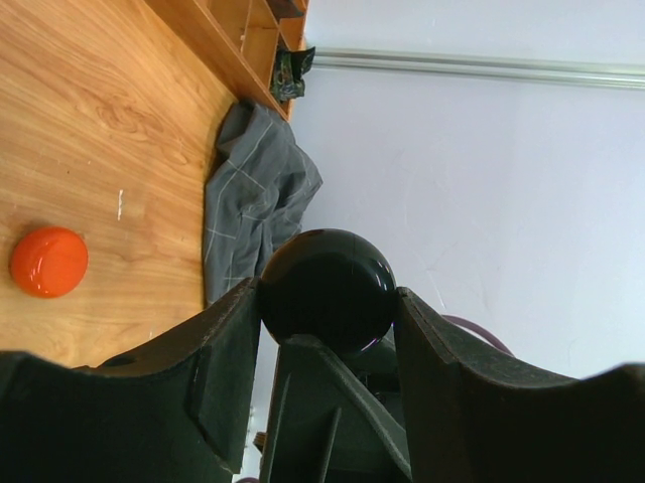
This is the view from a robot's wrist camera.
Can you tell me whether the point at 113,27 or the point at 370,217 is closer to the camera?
the point at 113,27
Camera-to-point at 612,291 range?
approx. 68.7 cm
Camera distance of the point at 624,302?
approx. 68.1 cm
